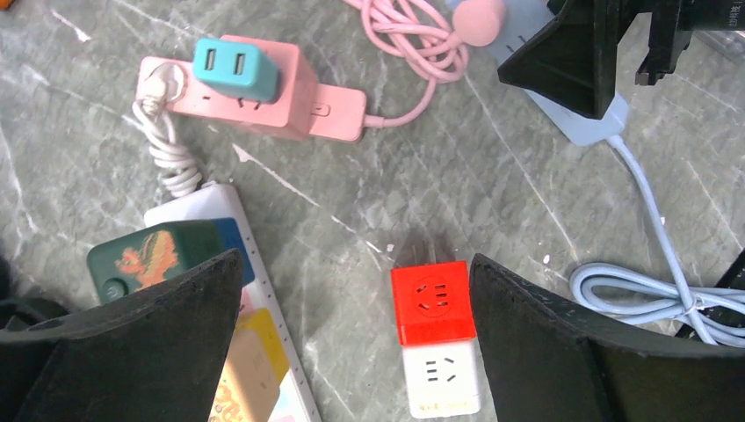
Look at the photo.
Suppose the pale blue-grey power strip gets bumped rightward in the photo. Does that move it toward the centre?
No
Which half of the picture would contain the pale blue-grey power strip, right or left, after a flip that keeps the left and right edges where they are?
Right
